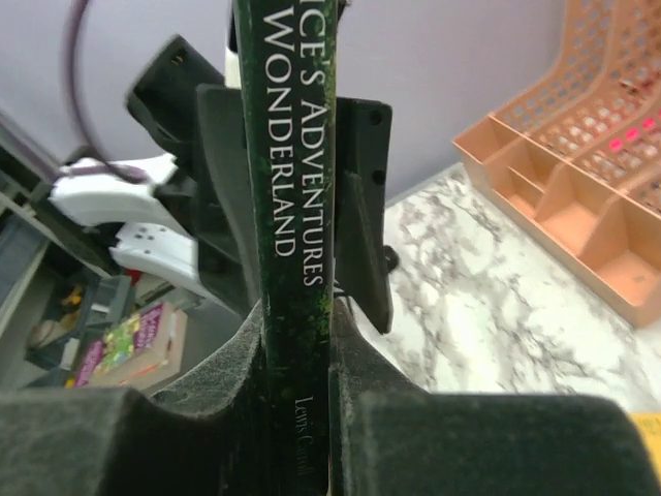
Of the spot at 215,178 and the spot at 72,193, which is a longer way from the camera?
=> The spot at 72,193
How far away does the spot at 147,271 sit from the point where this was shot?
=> 55.5cm
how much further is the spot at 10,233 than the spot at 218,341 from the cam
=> 174.6cm
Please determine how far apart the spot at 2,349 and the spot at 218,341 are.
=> 243.3cm
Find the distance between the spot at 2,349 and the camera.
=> 249.6cm
